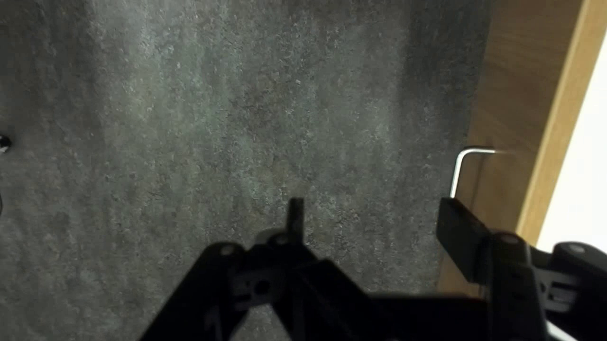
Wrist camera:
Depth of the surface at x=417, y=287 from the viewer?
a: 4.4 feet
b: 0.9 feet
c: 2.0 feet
a: 4.4 feet
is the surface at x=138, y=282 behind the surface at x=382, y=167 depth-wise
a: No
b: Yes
b: Yes
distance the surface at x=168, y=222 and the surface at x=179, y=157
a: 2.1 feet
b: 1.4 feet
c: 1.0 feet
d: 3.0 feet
c: 1.0 feet
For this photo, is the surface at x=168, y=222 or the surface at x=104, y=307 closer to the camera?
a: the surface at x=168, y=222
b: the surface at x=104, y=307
a: the surface at x=168, y=222
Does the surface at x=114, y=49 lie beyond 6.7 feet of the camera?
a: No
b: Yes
a: No
